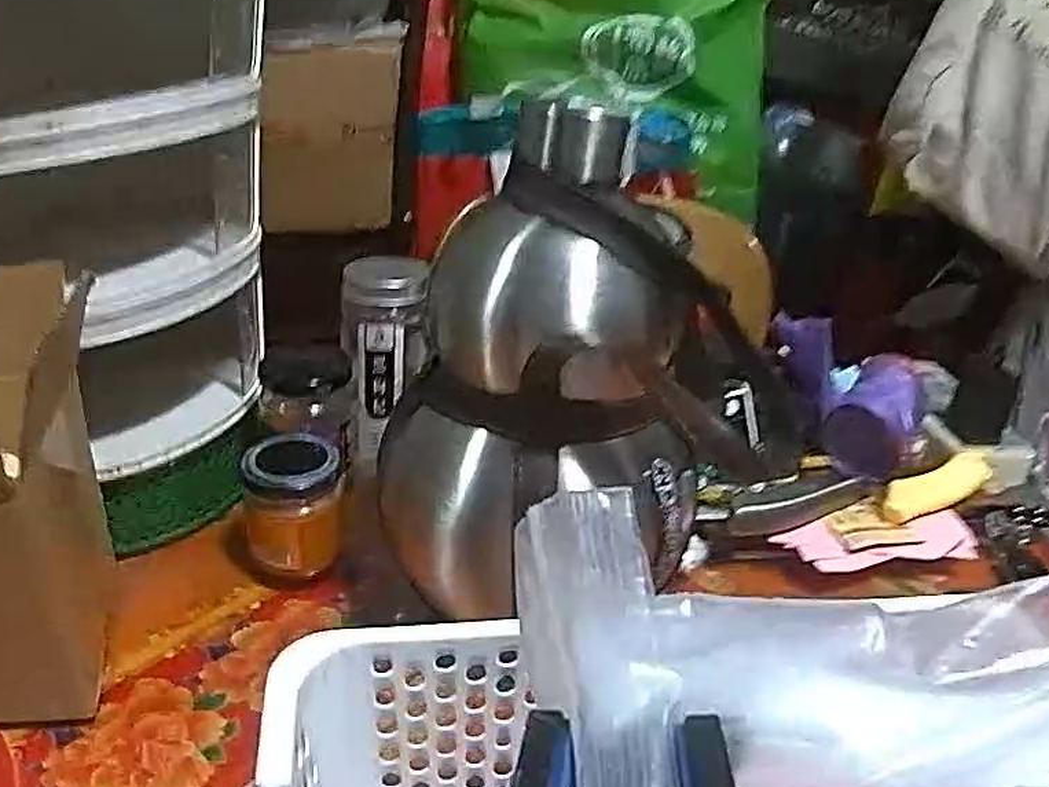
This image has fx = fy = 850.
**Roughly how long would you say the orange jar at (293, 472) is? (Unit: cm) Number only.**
8.6

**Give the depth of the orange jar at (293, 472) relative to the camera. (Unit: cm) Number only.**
44.7

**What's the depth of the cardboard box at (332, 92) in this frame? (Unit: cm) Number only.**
74.3

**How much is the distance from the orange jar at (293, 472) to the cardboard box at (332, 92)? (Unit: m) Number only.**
0.512

